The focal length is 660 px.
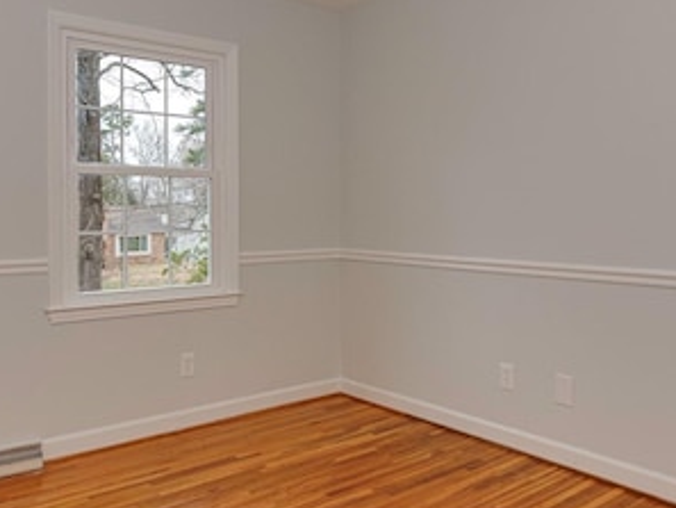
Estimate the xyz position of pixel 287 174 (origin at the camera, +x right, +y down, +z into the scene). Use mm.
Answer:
(-319, -506, 4059)

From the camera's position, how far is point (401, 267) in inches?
155

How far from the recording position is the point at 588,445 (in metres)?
3.05

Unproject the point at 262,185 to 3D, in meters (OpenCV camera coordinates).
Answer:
(-0.46, -0.42, 3.95)

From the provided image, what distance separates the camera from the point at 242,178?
3.86 metres

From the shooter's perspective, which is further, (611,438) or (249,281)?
(249,281)

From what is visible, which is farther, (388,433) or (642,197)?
(388,433)

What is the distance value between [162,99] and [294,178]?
948mm

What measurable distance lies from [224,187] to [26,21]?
1338mm

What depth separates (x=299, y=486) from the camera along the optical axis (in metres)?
2.92

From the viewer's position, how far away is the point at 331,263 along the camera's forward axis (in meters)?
4.33

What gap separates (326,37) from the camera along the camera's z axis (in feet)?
13.7

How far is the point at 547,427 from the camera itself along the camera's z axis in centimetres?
320

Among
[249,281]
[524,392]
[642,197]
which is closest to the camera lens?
[642,197]

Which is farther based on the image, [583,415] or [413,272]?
[413,272]

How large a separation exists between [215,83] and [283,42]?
53 centimetres

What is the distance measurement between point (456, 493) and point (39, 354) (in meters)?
2.03

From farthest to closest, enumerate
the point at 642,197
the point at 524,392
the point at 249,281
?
the point at 249,281, the point at 524,392, the point at 642,197

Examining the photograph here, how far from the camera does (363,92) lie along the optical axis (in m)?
4.12

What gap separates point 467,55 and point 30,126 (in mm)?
2243

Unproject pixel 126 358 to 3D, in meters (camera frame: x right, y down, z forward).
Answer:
(-1.11, 0.54, 3.45)

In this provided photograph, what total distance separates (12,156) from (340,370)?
7.79 ft

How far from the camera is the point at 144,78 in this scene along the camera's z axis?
3506 mm
